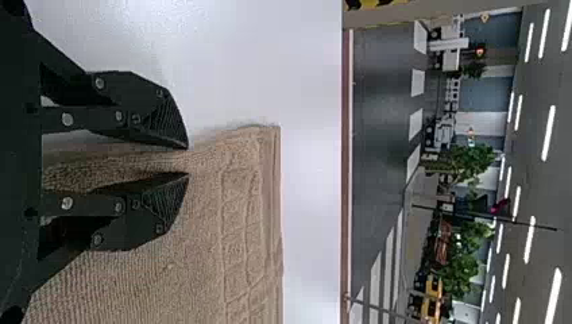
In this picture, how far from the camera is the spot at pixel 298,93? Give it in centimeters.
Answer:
roughly 34.6 centimeters
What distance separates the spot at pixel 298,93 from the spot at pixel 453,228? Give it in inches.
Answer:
roughly 532.5 inches
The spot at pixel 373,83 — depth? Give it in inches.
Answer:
roughly 139.1 inches
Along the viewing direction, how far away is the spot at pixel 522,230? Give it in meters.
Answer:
roughly 7.550 meters
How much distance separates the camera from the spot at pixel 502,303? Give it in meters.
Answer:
roughly 8.456 meters
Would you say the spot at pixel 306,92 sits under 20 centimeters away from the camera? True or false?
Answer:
false
